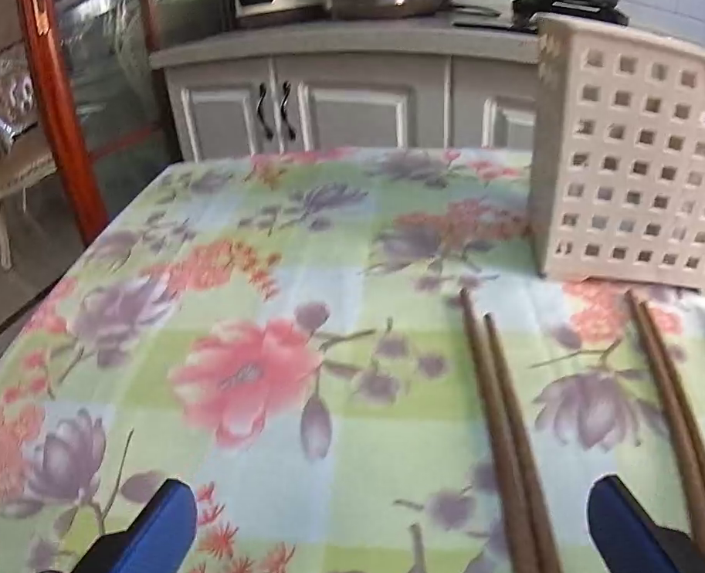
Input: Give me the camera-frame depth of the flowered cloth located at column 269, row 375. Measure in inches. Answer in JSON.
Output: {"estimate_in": 8.7}
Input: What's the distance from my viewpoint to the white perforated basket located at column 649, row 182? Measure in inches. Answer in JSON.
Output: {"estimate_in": 8.4}
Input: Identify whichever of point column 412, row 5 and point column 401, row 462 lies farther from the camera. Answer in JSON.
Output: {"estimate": "point column 412, row 5"}
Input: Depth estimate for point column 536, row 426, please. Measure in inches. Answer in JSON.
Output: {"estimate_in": 7.2}
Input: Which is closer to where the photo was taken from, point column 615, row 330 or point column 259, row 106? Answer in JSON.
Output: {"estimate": "point column 615, row 330"}
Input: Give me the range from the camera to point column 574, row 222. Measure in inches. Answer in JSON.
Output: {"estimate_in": 9.4}
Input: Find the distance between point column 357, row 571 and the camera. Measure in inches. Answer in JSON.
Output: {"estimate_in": 5.5}
